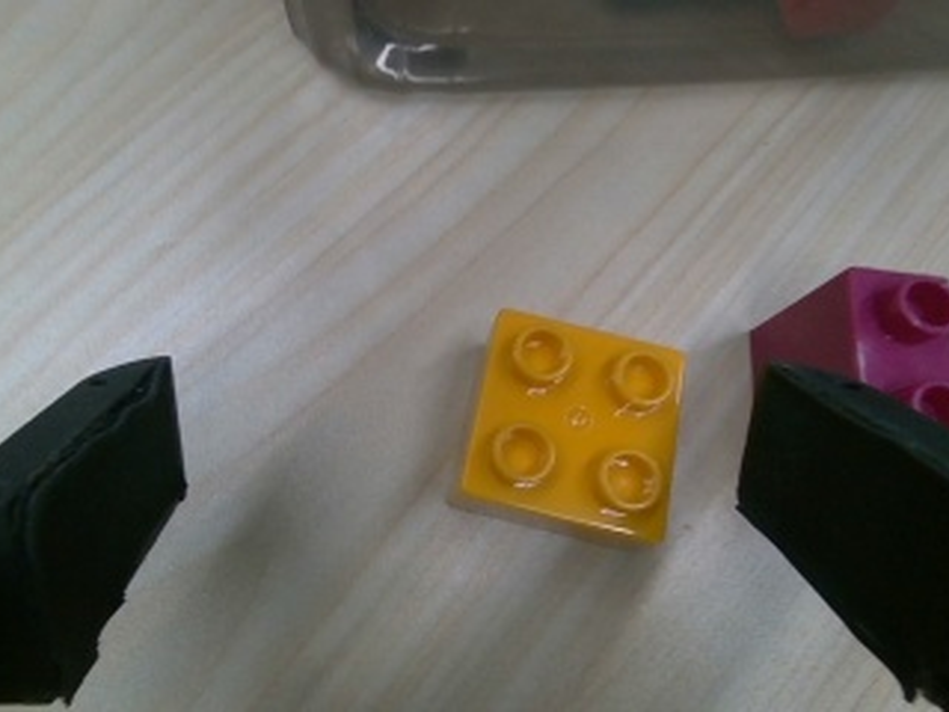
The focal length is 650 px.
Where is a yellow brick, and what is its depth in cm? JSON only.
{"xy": [573, 428], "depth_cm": 10.3}
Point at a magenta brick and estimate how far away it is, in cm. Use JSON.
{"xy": [882, 327], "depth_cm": 9.6}
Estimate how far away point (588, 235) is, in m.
0.133
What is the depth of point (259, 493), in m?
0.116
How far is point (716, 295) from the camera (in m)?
0.130
